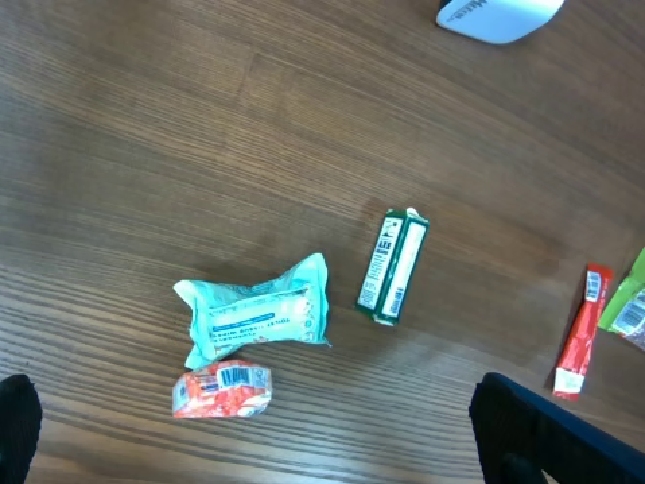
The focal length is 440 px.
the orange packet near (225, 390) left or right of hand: left
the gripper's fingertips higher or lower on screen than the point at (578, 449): higher
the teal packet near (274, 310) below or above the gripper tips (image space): above
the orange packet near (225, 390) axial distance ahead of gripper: 17.7 centimeters
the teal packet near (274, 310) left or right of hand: right
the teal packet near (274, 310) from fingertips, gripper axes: 1.2 centimeters to the right, 12.2 centimeters down, 20.8 centimeters forward
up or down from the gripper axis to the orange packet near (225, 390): down
